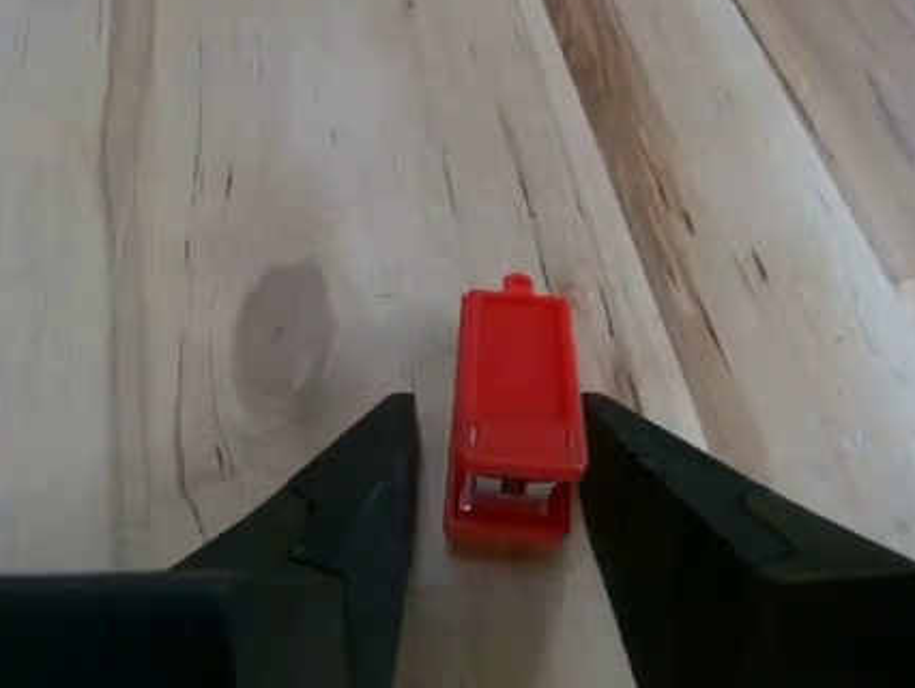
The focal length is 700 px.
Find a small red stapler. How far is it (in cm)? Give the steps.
Location: (514, 420)
Edge pixels: (454, 408), (582, 418)
Span in pixels = sqrt((582 - 454)^2 + (418 - 408)^2) = 128 px
Physical span ≈ 1.7 cm
Distance from the camera = focal length * physical span / span in pixels = 700 * 1.7 / 128 = 9.3 cm
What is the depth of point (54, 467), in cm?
10.8
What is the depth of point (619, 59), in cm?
15.1
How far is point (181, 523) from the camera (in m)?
0.105
